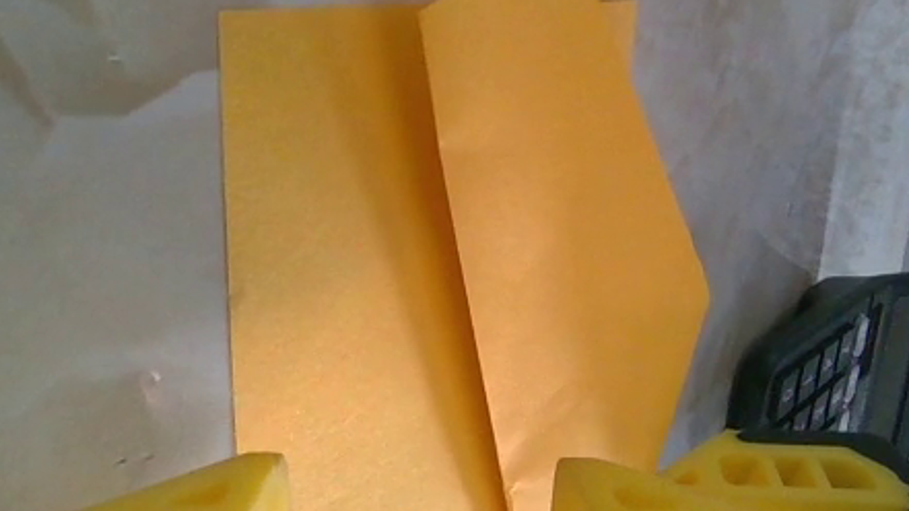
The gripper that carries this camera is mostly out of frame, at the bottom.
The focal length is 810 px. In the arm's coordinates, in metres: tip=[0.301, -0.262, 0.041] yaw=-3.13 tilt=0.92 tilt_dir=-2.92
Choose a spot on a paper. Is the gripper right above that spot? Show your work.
Paper: at (532, 250)
Spot straight below the gripper: (265, 418)
Offset right in the picture ~ 0.056 m
Offset up in the picture ~ 0.010 m
Picture right, in the arm's axes = (cos(yaw), sin(yaw)) = (cos(-3.13), sin(-3.13)) = (-1.000, -0.012)
Picture up, in the arm's axes = (-sin(yaw), cos(yaw)) = (0.012, -1.000)
Move = offset right * picture right + offset up * picture up = 0.056 * (-1.000, -0.012) + 0.010 * (0.012, -1.000) = (-0.056, -0.011) m
Goal = tip + move = (0.301, -0.262) + (-0.056, -0.011) = (0.245, -0.273) m
Distance to move = sqrt((-0.056)**2 + (-0.011)**2) = 0.057 m
Lined up (within 0.02 m)? 0.057 >= 0.02, so no
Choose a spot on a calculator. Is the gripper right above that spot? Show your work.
Calculator: at (848, 363)
Spot straight below the gripper: (265, 418)
Offset right in the picture ~ 0.274 m
Offset up in the picture ~ -0.094 m, ignoring height (the point only appears above the landing spot because of the viewpoint)
Picture right, in the arm's axes = (cos(yaw), sin(yaw)) = (cos(-3.13), sin(-3.13)) = (-1.000, -0.012)
Picture up, in the arm's axes = (-sin(yaw), cos(yaw)) = (0.012, -1.000)
Move = offset right * picture right + offset up * picture up = 0.274 * (-1.000, -0.012) + (-0.094) * (0.012, -1.000) = (-0.275, 0.091) m
Goal = tip + move = (0.301, -0.262) + (-0.275, 0.091) = (0.026, -0.171) m
Distance to move = sqrt((-0.275)**2 + 0.091**2) = 0.290 m
Lined up (within 0.02 m)? 0.290 >= 0.02, so no
